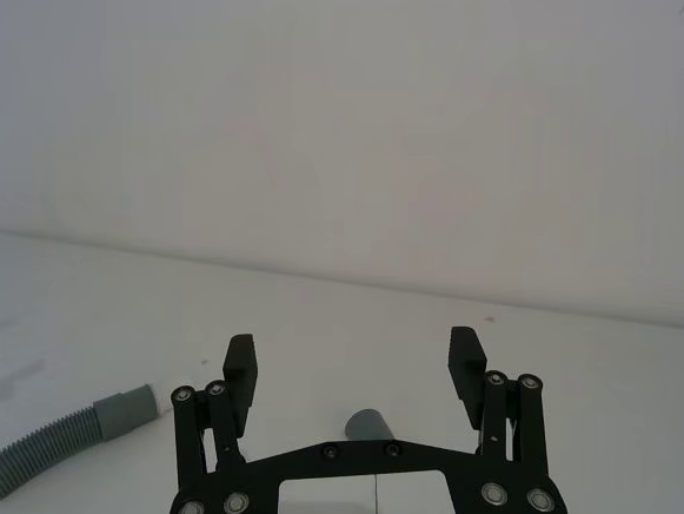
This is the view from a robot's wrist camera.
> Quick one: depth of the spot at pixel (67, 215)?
56.8 cm
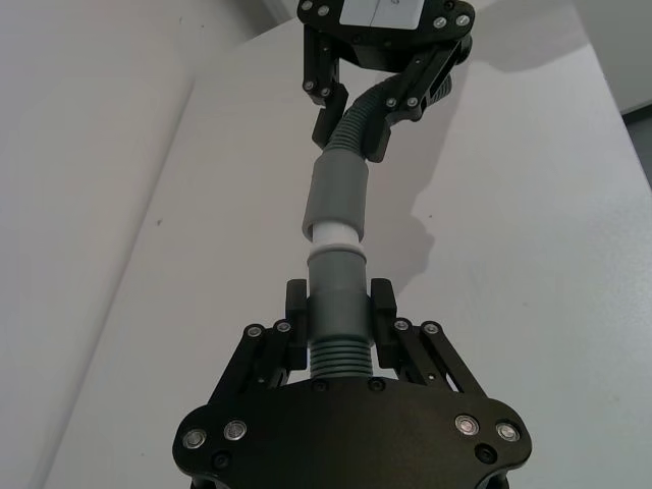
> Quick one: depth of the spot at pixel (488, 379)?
23.1 cm
